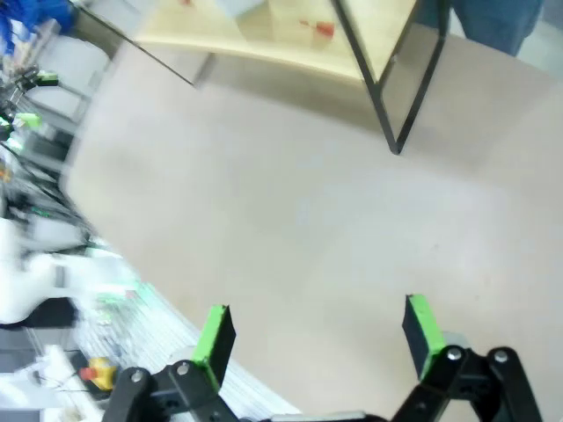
point <363, 313> depth from viewpoint: 37.1 cm.
nearest pick (point <490, 296>, point <143, 241>): Point <490, 296>.
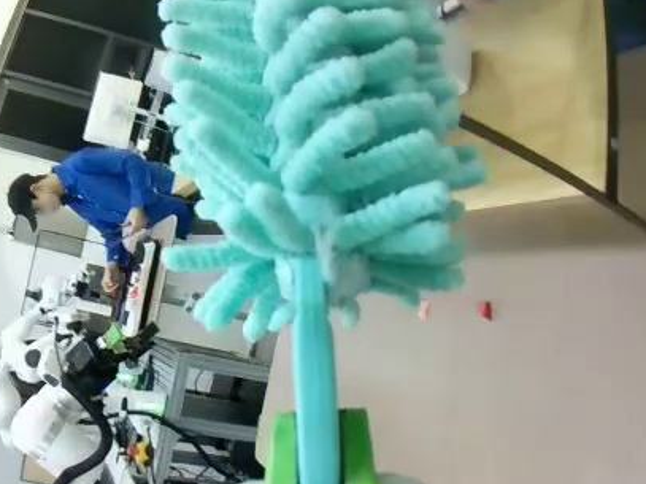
point <527, 243> depth from viewpoint: 58.6 cm.
nearest pick (point <192, 465>, point <570, 192>): Point <570, 192>.
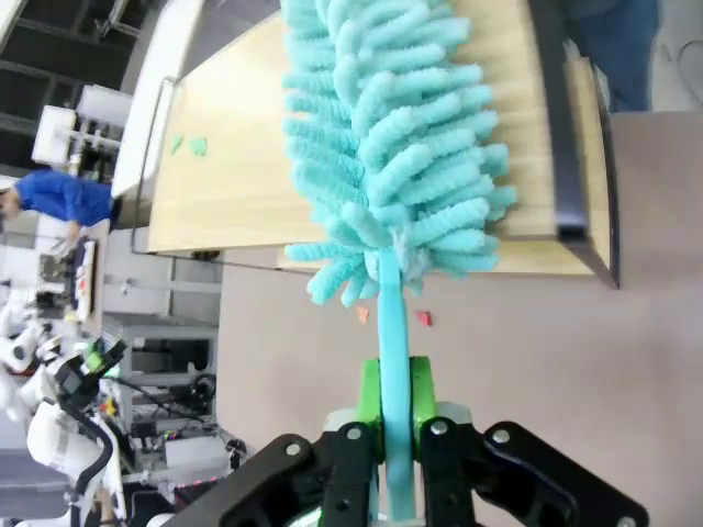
point <298, 53> depth from viewpoint: 14.4 cm.
nearest pick (point <432, 75>, point <162, 223>): Point <432, 75>.
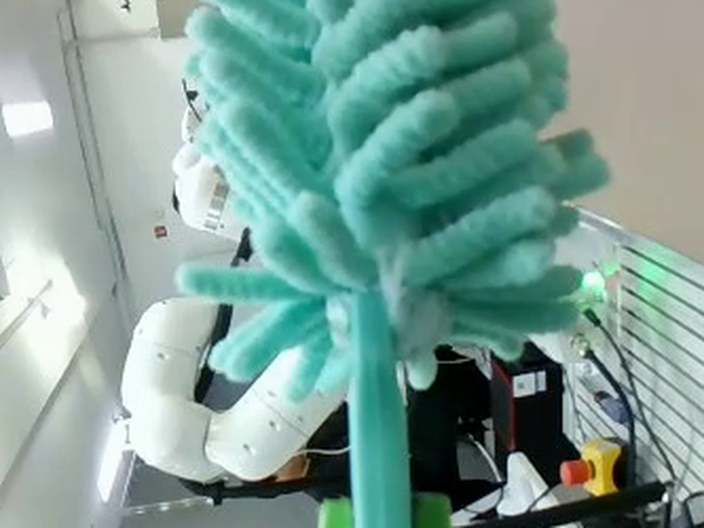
point <576, 49> depth from viewpoint: 70.7 cm.
nearest pick (point <45, 478>, point <149, 30>): Point <45, 478>.
